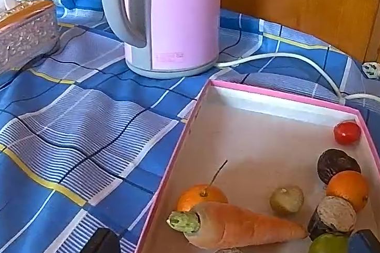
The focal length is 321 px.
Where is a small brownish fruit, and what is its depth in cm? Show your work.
Pixel: (286, 199)
Edge pixels: (270, 205), (304, 198)
Size in pixels = √((304 - 270)² + (205 - 198)²) = 35 px
Actual size ≈ 2.8 cm
Distance = focal length × actual size / size in pixels = 321 × 2.8 / 35 = 25.7 cm
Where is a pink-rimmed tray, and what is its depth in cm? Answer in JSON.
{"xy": [194, 123], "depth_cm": 31.7}
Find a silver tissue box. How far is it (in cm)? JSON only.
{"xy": [7, 41], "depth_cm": 37.2}
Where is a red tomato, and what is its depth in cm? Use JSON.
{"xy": [347, 131], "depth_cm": 33.7}
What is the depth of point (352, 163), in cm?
29.0
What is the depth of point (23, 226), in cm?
20.6
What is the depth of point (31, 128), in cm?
30.7
